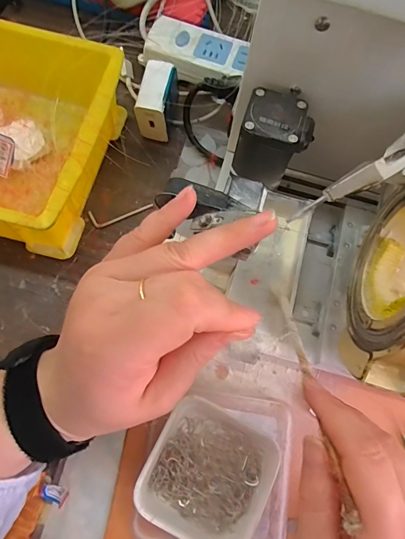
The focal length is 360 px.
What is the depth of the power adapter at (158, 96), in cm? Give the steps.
Endpoints: (165, 62), (147, 139)
Actual span: about 7.5 cm
Span in pixels = sqrt((165 - 147)^2 + (139 - 62)^2) = 79 px
Distance from the camera = focal length * actual span / span in pixels = 360 * 7.5 / 79 = 34.2 cm
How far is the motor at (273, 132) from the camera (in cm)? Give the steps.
Endpoints: (297, 88), (265, 187)
Actual span: about 7.7 cm
Span in pixels = sqrt((297 - 265)^2 + (187 - 88)^2) = 104 px
Distance from the camera = focal length * actual span / span in pixels = 360 * 7.7 / 104 = 26.7 cm
